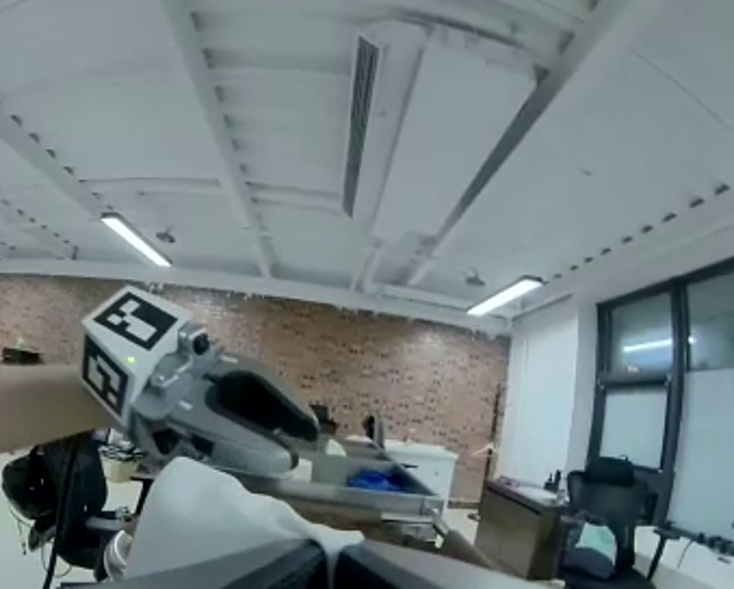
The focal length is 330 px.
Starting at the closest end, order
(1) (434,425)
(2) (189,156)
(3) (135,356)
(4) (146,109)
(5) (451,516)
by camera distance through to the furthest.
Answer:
1. (3) (135,356)
2. (4) (146,109)
3. (2) (189,156)
4. (5) (451,516)
5. (1) (434,425)

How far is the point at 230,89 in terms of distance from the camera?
5.871 feet

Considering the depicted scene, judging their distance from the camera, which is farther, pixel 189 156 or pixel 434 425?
pixel 434 425

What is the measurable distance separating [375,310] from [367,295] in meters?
0.22

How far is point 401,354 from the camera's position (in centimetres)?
414.4

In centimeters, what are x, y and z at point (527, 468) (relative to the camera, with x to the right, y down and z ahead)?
(188.2, 187.7, 318.1)

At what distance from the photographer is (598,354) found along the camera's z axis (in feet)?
10.12

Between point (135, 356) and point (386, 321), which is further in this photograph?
point (386, 321)

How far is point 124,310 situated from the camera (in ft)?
0.73

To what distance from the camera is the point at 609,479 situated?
5.178 feet

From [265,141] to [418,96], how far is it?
123.2 centimetres

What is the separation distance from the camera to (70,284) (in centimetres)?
372.5

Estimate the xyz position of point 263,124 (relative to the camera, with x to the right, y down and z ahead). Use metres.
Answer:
(-0.650, -1.141, 2.076)

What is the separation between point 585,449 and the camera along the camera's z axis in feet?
9.09

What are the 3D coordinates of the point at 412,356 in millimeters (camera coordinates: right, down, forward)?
(593, 777, 4154)

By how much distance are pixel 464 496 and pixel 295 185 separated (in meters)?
3.94

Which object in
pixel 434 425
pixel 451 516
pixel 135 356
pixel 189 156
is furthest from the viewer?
pixel 434 425

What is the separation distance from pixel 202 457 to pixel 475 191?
2335 millimetres

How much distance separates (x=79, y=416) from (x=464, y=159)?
1928 millimetres

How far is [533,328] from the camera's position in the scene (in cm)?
395.0

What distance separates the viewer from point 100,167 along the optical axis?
2357 millimetres

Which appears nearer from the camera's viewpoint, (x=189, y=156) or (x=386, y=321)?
(x=189, y=156)

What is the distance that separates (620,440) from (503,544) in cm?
162.4
